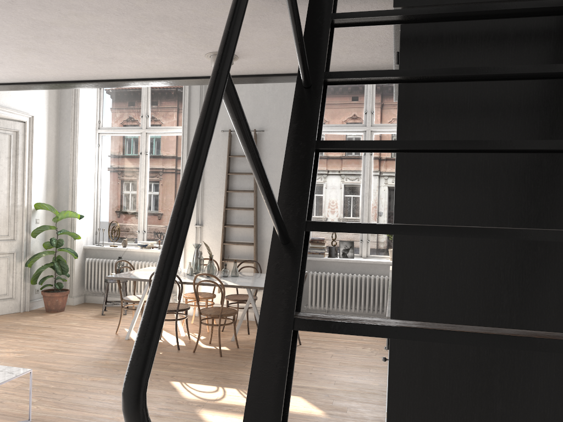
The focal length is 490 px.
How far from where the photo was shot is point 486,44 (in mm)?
1561

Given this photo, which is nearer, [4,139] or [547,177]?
[547,177]

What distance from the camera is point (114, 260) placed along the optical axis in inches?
306

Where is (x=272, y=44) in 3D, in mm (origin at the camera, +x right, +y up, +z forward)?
(-45, 850, 2429)

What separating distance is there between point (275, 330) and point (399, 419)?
81 cm

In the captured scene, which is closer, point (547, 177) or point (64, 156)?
point (547, 177)

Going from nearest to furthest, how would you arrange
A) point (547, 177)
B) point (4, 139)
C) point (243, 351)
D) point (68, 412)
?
point (547, 177) → point (68, 412) → point (243, 351) → point (4, 139)

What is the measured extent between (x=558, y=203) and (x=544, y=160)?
0.46ft

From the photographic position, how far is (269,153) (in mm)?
7083

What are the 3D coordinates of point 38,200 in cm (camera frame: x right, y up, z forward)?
(-373, 22, 749)

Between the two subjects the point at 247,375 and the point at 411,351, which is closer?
the point at 411,351

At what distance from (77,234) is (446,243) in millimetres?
7059

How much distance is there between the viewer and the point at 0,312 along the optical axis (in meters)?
6.99

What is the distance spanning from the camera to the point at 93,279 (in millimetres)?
7858

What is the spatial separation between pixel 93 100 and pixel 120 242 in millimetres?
2421

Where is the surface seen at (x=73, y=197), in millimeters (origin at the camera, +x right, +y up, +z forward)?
(-3327, 283, 7816)

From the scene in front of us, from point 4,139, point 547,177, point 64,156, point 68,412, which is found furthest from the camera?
point 64,156

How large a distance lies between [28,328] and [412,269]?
20.0ft

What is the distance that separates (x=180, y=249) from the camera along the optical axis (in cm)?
57

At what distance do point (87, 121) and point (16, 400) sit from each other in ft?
16.9

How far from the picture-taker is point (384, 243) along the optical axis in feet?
23.7

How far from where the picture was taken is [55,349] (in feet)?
17.8

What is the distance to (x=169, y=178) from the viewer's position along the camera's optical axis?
7.99 metres
